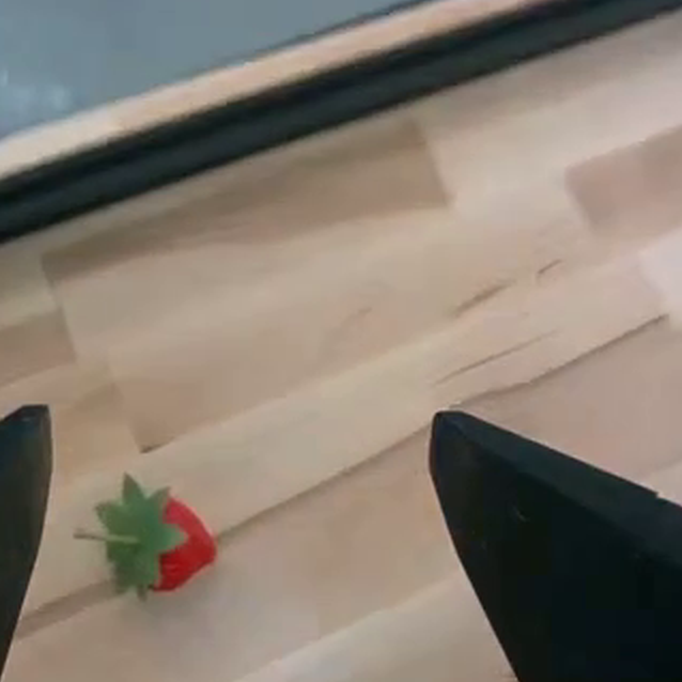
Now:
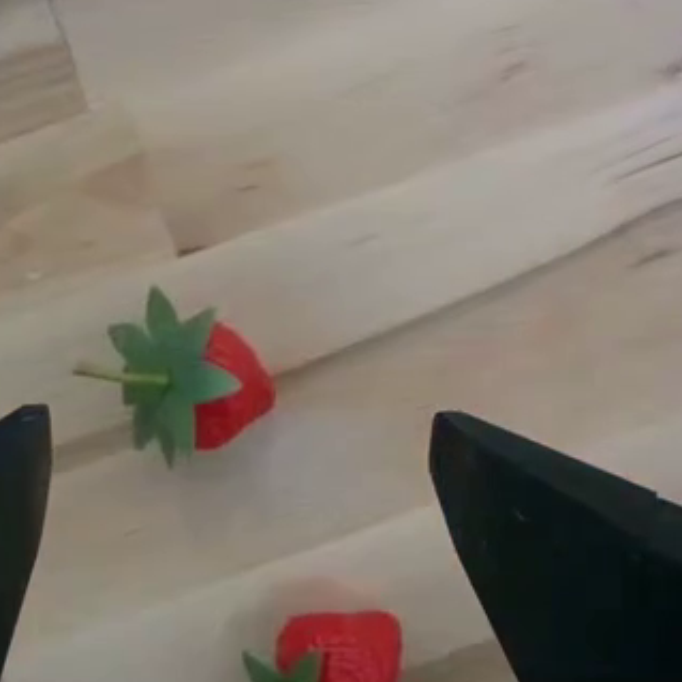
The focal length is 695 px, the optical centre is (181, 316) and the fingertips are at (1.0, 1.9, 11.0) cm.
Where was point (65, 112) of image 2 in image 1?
[60, 358]
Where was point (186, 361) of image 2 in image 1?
[151, 524]
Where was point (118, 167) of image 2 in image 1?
[97, 394]
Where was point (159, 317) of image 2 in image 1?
[130, 495]
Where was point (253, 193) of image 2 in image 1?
[193, 406]
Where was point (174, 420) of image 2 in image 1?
[144, 568]
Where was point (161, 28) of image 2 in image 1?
[125, 301]
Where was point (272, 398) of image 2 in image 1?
[215, 553]
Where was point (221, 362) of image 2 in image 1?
[175, 523]
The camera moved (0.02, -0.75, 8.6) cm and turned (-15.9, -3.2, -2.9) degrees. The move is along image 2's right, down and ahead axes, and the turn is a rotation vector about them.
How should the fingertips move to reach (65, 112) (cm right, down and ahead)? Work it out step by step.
Same point in image 1: (60, 358)
Lens distortion: small
Without the rotation = (60, 358) rotated by (15.9, 3.2, 2.9) degrees = (101, 158)
Parallax in y = 158 - 112 = 46 px
Pixels from centre = 158 - 316 = -158 px
Depth = (focal length · move down - pixels from centre · move ahead) / parallax = (695 · (-0.75) - (-158) · 8.6) / 46 = (-521.25 - (-1358.8)) / 46 = 837.55 / 46 = 18.2 cm
Right of the camera = (x - centre x) · depth / focal length = (65 - 181) · 18.2 / 695 = -3.0 cm
Down from the camera = (y - centre y) · depth / focal length = (112 - 316) · 18.2 / 695 = -5.3 cm
Offset = (right, down, depth) - fingertips = (-3.0, -5.3, 18.2) - (1.0, 1.9, 11.0) = (-4.0, -7.2, 7.2) cm
Is that point where the fingertips would close? no
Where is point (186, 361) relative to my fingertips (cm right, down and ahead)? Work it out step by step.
Same point in image 1: (151, 524)
Lens distortion: small
Without the rotation = (151, 524) rotated by (15.9, 3.2, 2.9) degrees = (185, 324)
Parallax in y = 324 - 361 = -37 px
Pixels from centre = 324 - 316 = 8 px
Depth = (focal length · move down - pixels from centre · move ahead) / parallax = (695 · (-0.75) - 8 · 8.6) / (-37) = (-521.25 - 68.8) / (-37) = -590.05 / (-37) = 15.9 cm
Right of the camera = (x - centre x) · depth / focal length = (186 - 181) · 15.9 / 695 = 0.1 cm
Down from the camera = (y - centre y) · depth / focal length = (361 - 316) · 15.9 / 695 = 1.0 cm
Offset = (right, down, depth) - fingertips = (0.1, 1.0, 15.9) - (1.0, 1.9, 11.0) = (-0.9, -0.9, 4.9) cm
Is that point where the fingertips would close? no
